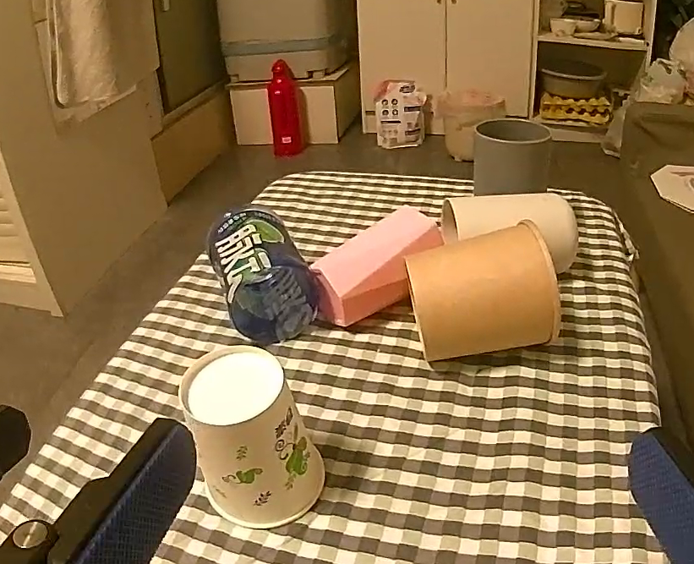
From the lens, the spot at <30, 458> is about 88.1 centimeters away.
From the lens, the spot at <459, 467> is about 28.0 centimeters away.
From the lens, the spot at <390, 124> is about 196.8 centimeters away.
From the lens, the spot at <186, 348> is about 38.7 centimeters away.
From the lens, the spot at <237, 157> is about 207.1 centimeters away.
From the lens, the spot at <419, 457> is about 28.9 centimeters away.
